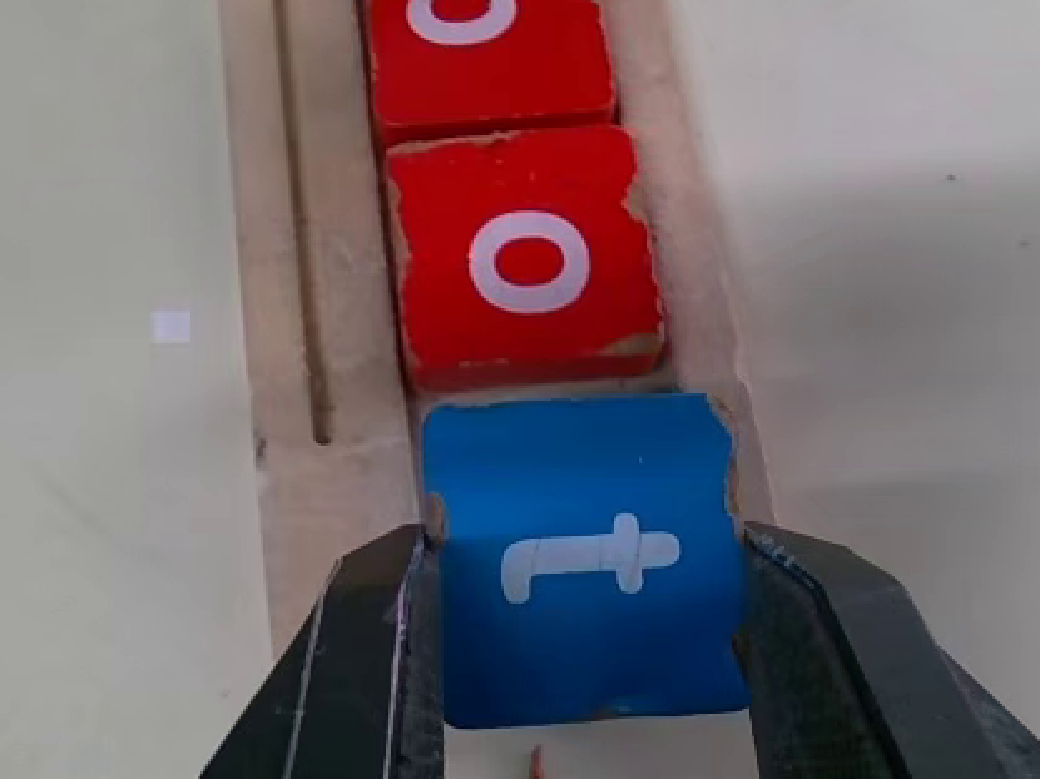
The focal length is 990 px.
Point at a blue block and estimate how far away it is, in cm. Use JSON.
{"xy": [592, 562], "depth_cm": 9.6}
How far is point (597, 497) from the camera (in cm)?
9.7
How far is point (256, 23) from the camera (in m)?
0.134
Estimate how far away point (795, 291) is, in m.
0.125
